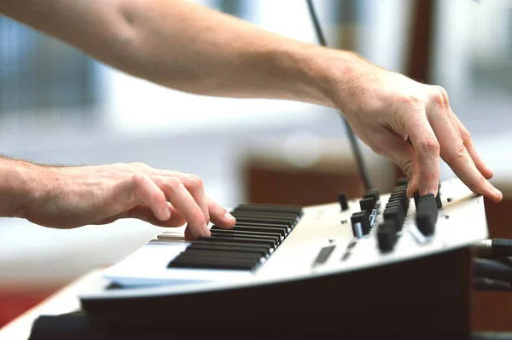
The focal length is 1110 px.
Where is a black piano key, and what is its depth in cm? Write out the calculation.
Position in the image: (213, 263)
Endpoints: (169, 263), (258, 264)
Size in pixels = sqrt((258 - 169)^2 + (264 - 263)^2) = 89 px
Physical size: about 7.7 cm
Distance = focal length * physical size / size in pixels = 1110 * 7.7 / 89 = 96.0 cm
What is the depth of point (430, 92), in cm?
117.3
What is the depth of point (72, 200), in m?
1.131
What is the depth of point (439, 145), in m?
1.145
